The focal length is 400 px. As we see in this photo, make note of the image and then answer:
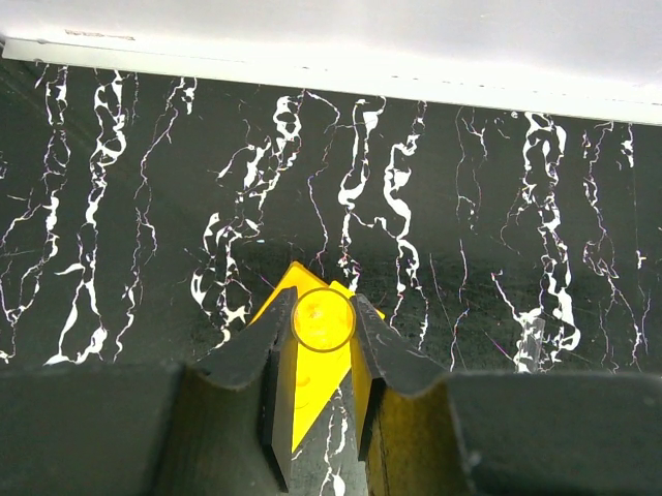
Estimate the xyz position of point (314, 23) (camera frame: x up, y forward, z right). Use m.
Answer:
(0.192, 0.335, -0.015)

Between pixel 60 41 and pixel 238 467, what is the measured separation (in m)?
0.458

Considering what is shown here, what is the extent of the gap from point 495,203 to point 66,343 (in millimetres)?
381

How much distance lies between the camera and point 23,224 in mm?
340

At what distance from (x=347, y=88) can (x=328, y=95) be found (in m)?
0.019

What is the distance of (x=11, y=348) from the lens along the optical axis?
321 mm

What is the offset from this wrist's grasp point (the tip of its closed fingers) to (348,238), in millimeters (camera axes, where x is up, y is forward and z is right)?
(31, 198, 15)

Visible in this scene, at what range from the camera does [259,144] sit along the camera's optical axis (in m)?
0.362

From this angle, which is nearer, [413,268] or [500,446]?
[500,446]

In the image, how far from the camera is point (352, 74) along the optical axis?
0.377 metres

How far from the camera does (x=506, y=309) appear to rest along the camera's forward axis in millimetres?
340

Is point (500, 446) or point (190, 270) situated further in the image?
point (190, 270)

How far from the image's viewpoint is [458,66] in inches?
14.53

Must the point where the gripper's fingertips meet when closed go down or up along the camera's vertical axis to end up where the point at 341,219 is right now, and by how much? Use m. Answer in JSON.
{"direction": "up", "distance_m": 0.047}

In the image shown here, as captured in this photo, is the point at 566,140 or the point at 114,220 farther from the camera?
the point at 566,140

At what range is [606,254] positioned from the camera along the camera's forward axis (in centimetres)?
35.2

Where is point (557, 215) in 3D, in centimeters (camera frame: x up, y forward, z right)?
(3.3, 35.7, 20.0)

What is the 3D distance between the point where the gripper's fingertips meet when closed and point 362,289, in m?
0.192

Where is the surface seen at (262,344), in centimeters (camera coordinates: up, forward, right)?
(-2.2, 9.4, -1.6)

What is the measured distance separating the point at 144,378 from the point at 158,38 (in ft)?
1.381

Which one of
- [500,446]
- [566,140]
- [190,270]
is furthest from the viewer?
[566,140]

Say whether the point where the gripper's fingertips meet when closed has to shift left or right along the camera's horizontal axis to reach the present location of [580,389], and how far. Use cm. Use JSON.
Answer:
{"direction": "right", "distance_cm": 2.3}

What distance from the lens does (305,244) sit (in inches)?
13.60

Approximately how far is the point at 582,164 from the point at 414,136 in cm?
15.8

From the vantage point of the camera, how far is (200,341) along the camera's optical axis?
327mm

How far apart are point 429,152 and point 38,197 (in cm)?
34.6

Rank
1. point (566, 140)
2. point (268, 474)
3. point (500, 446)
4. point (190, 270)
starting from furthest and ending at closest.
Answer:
point (566, 140)
point (190, 270)
point (268, 474)
point (500, 446)
